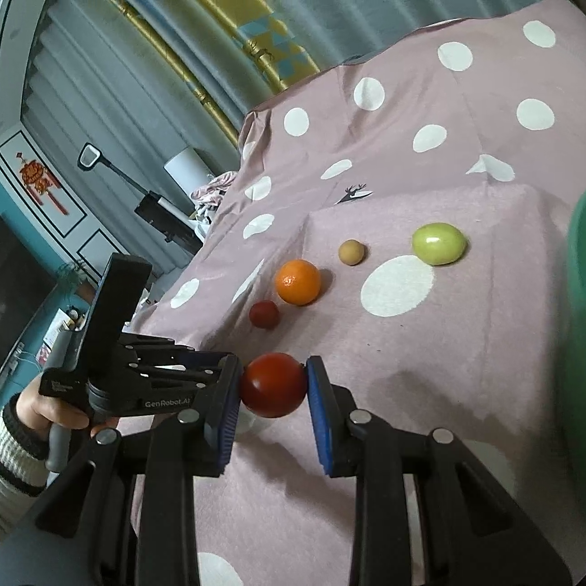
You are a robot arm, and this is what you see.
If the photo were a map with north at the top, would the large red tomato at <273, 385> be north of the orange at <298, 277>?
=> no
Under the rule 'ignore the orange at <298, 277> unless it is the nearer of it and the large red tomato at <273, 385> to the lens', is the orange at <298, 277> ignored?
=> yes
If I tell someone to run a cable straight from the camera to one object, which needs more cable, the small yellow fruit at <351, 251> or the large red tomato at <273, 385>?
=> the small yellow fruit
